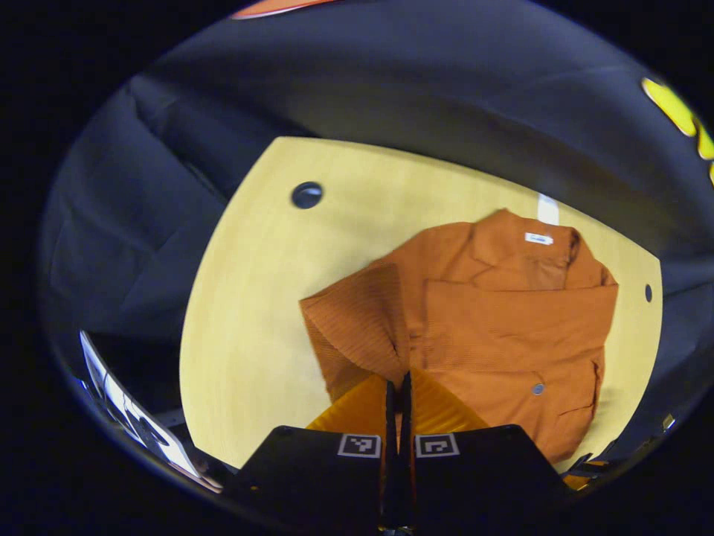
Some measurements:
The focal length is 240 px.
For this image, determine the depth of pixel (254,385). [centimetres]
About 28.7 cm from the camera.
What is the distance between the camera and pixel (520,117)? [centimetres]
I'd estimate 16.7 cm.
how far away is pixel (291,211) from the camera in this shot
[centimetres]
Roughly 36.1 cm from the viewpoint.
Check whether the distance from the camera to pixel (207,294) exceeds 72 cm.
nope
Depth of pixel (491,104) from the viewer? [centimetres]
17.1 cm, roughly.
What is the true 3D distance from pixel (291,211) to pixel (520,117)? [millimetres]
Somewhere around 351 mm.
